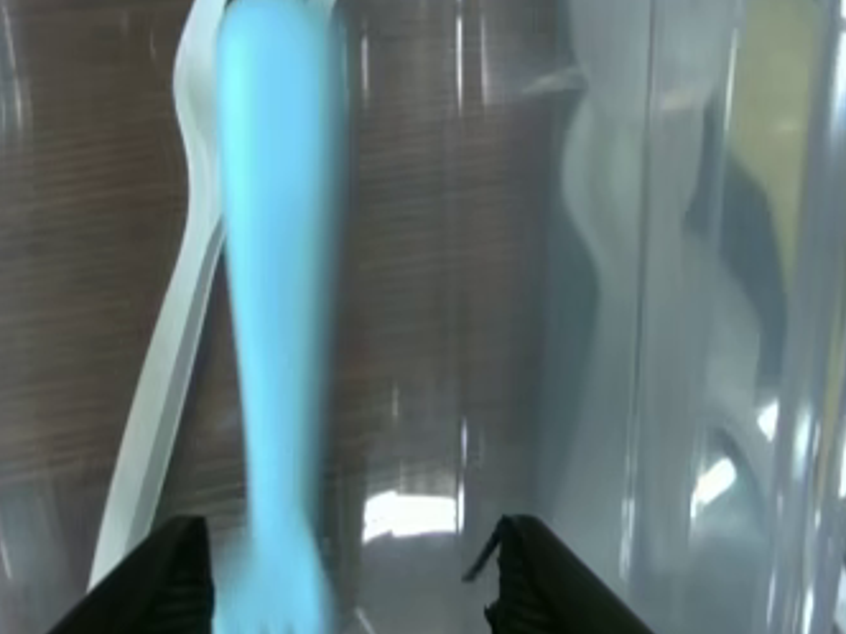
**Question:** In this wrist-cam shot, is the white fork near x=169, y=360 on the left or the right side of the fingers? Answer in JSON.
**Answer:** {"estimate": "left"}

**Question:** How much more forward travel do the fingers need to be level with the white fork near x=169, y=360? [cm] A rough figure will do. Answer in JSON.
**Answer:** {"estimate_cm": 9}

